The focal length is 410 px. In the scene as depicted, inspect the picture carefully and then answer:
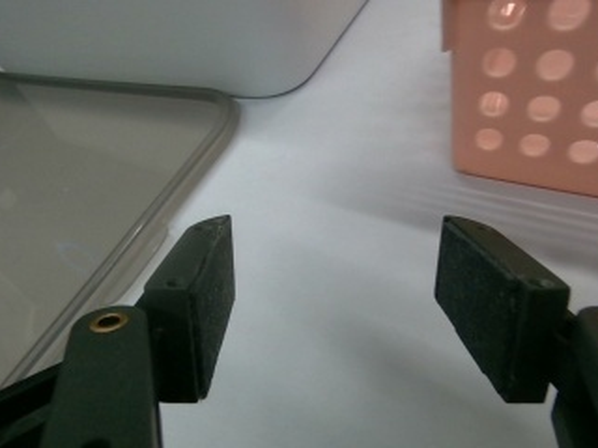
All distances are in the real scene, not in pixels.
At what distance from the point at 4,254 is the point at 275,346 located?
0.152m

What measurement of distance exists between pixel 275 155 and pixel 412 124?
0.069m

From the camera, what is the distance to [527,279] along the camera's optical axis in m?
0.071

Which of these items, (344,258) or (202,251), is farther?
(344,258)

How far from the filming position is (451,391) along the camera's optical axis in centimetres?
11.8

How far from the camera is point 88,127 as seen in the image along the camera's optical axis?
0.261 metres

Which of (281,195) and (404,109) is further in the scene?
(404,109)

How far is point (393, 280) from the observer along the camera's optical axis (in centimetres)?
14.5

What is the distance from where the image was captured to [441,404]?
11.6 centimetres

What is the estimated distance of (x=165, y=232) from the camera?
0.185m

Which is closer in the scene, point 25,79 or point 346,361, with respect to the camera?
point 346,361

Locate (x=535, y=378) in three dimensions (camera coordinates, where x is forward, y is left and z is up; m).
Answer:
(0.072, -0.043, -0.028)

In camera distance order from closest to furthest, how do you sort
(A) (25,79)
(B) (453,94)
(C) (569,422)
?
(C) (569,422) < (B) (453,94) < (A) (25,79)

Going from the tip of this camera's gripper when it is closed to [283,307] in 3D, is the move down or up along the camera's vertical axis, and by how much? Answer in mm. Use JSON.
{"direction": "down", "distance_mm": 22}

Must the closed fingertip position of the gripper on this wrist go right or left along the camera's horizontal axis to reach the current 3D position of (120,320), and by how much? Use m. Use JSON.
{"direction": "left", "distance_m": 0.040}

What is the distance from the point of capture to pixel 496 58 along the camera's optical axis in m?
0.123

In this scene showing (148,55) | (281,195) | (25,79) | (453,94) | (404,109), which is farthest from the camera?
(25,79)

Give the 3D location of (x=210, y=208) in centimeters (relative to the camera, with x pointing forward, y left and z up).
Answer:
(19.1, 4.2, 0.7)

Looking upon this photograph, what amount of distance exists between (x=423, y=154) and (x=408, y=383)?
10.3cm

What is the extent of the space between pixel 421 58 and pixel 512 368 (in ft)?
0.668

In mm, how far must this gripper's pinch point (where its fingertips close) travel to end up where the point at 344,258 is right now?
45

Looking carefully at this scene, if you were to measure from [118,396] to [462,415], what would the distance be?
98mm

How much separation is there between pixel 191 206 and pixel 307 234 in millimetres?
62

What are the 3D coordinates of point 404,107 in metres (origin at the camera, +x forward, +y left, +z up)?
(0.207, -0.054, 0.060)

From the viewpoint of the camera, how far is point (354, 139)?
0.200 meters

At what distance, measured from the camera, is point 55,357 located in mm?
151

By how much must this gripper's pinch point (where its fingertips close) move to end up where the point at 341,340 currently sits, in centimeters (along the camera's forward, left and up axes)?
(2.3, -0.4, -3.1)
